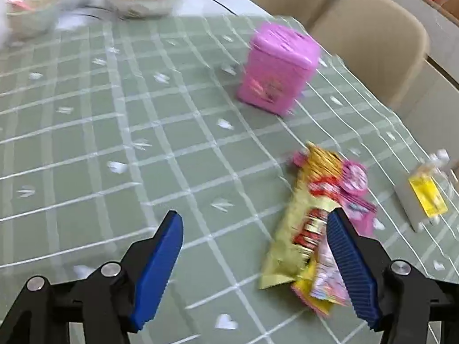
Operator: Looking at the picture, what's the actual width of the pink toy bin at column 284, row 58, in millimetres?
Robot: approximately 73 mm
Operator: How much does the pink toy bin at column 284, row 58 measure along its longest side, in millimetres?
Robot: approximately 106 mm
